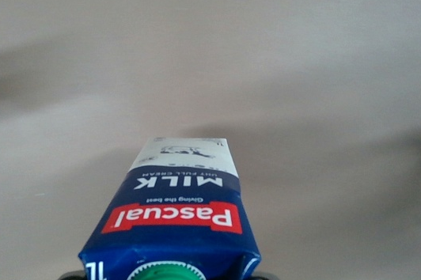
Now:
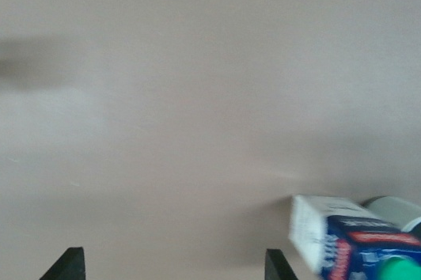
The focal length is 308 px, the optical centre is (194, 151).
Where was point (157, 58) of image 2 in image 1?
[184, 38]
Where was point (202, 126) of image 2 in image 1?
[251, 107]
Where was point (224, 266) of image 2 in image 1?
[300, 252]
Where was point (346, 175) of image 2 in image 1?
[411, 127]
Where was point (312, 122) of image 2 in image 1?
[368, 77]
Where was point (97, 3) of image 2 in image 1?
out of view
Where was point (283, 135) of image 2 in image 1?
[340, 97]
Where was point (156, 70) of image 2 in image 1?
[185, 52]
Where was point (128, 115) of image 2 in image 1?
[164, 112]
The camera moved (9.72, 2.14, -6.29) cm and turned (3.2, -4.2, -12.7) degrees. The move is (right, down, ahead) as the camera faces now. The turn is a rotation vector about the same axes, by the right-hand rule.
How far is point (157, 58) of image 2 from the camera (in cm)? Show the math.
In image 1: (184, 38)
Lens distortion: small
Corrected for the turn = (184, 38) rotated by (-3.2, 4.2, 12.7) degrees = (229, 60)
Disparity in x = 229 − 157 = 72 px
Pixels from centre = 229 − 194 = 35 px
Depth = (focal length × move right − pixels from centre × move ahead) / disparity = (308 × 9.72 − 35 × (-6.29)) / 72 = (2993.76 − (-220.15)) / 72 = 3213.91 / 72 = 44.6 cm
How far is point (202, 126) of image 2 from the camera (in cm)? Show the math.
In image 1: (251, 107)
Lens distortion: small
Corrected for the turn = (251, 107) rotated by (-3.2, 4.2, 12.7) degrees = (281, 140)
Disparity in x = 281 − 202 = 79 px
Pixels from centre = 281 − 194 = 87 px
Depth = (focal length × move right − pixels from centre × move ahead) / disparity = (308 × 9.72 − 87 × (-6.29)) / 79 = (2993.76 − (-547.23)) / 79 = 3540.99 / 79 = 44.8 cm
